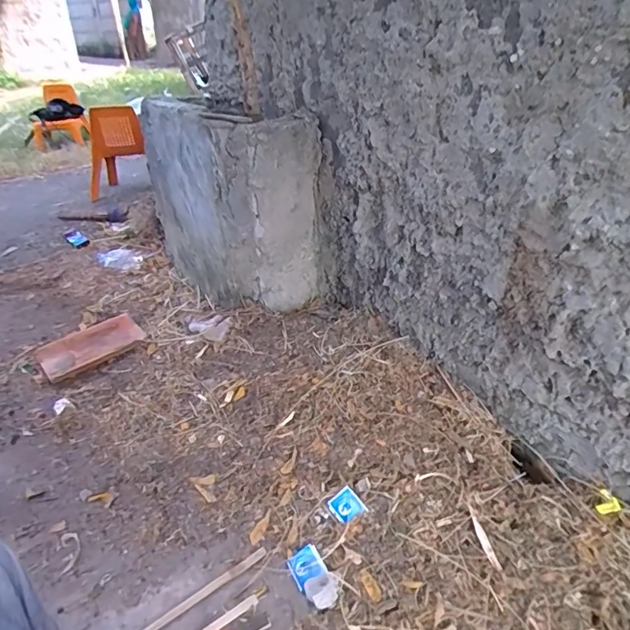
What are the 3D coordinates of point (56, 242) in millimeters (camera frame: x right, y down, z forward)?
(-1096, -306, 2046)

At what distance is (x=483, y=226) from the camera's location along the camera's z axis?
986 mm

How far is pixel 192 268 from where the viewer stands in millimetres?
1742

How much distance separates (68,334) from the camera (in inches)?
60.78

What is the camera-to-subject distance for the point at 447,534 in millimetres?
900

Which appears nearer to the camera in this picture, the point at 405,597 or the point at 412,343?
the point at 405,597

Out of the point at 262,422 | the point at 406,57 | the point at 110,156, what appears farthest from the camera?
the point at 110,156

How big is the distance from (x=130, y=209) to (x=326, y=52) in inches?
56.62

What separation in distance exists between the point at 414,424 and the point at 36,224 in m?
2.023

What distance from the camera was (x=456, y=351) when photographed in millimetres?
1163

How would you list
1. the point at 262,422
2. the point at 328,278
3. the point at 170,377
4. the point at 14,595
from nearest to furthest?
1. the point at 14,595
2. the point at 262,422
3. the point at 170,377
4. the point at 328,278

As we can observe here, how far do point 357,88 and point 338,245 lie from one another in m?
0.432

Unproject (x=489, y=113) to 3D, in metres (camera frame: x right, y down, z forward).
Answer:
(0.329, -0.379, 0.890)

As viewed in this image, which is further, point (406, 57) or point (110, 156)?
point (110, 156)

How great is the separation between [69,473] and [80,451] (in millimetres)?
67

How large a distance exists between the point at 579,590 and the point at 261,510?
595mm

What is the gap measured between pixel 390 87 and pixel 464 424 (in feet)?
2.555

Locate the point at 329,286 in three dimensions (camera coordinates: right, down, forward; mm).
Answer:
(46, -89, 1500)

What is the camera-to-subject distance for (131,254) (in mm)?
1959

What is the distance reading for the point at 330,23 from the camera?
1.136 m

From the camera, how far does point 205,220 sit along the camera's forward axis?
4.925 feet

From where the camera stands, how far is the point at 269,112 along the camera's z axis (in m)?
1.478

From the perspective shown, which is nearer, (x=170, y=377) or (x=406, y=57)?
(x=406, y=57)
